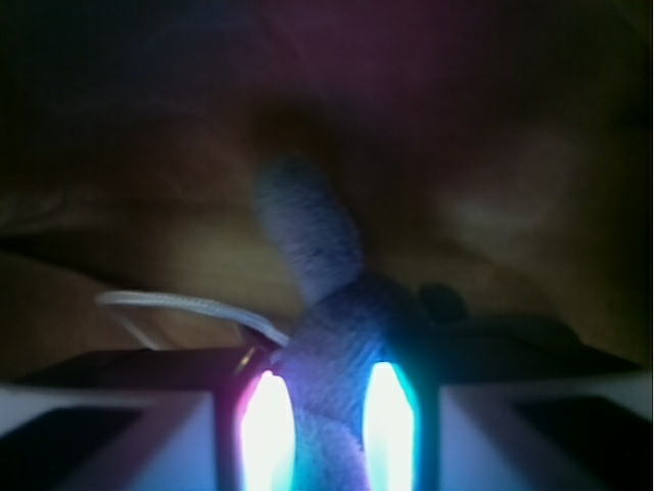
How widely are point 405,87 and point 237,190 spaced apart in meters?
0.055

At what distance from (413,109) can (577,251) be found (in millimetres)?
60

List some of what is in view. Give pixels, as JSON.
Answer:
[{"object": "soft gray plush animal", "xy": [337, 338]}]

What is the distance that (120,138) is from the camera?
95 millimetres

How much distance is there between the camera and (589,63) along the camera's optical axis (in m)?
0.089

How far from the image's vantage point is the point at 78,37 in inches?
3.80

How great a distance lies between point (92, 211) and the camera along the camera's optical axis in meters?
0.095

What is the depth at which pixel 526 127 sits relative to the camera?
90 millimetres

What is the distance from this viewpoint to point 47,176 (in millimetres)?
96

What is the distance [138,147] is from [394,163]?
7.3cm

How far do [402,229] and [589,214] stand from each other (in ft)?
0.174

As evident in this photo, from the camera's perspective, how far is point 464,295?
0.296 ft

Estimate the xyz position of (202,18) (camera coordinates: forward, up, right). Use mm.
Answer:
(94, 68, -32)

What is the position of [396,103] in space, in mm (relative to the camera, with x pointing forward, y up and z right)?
(92, 40, 24)

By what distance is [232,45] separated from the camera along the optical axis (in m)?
0.094
